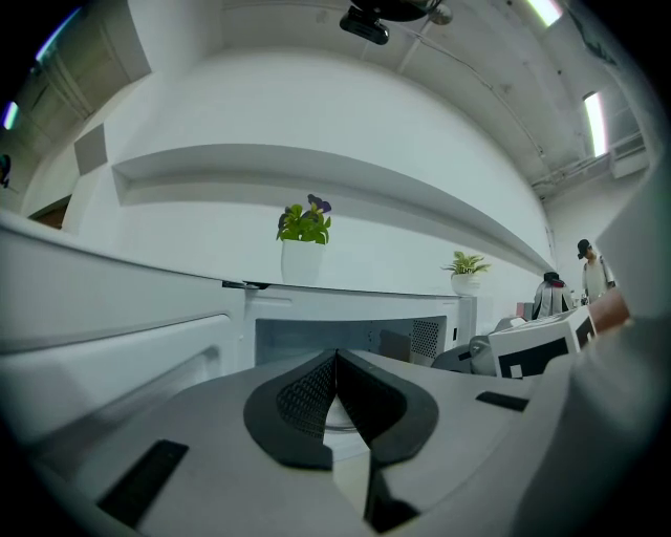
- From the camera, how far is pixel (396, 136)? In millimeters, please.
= 579
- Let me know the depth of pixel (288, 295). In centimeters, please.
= 14.3
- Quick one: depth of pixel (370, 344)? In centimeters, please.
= 41.5
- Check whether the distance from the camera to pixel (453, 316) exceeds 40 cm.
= no
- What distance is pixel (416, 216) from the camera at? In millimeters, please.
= 740
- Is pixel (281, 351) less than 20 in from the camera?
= yes
